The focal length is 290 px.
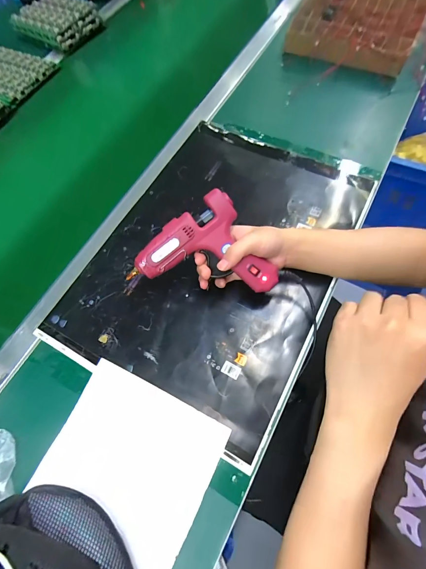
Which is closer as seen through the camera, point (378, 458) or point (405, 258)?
point (378, 458)

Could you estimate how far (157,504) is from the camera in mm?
340

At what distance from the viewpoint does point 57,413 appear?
383mm

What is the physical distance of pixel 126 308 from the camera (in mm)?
434

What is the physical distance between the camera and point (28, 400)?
1.291ft

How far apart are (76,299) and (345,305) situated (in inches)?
14.97

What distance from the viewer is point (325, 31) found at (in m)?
0.594

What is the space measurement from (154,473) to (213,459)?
7.3 cm

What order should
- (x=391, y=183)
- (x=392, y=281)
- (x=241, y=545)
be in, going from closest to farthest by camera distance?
(x=392, y=281), (x=241, y=545), (x=391, y=183)

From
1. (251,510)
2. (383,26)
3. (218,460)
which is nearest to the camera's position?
(218,460)

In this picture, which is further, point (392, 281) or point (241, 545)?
point (241, 545)

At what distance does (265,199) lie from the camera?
516 millimetres

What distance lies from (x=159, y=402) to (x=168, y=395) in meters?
0.015

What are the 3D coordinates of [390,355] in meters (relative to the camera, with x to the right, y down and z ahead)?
(0.144, 0.058, 0.232)

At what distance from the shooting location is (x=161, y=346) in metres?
0.408

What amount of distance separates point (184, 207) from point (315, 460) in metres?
0.419

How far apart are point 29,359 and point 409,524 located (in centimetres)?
45.9

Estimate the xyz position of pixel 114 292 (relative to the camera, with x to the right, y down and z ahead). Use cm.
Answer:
(-15.3, 1.3, 44.7)

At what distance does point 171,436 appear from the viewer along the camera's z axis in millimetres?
368

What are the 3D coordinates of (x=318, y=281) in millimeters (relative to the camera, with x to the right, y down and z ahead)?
(159, -5, 431)

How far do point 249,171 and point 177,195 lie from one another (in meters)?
0.142

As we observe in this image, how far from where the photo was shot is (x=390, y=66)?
1.950 feet

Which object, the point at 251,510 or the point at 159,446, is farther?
the point at 251,510
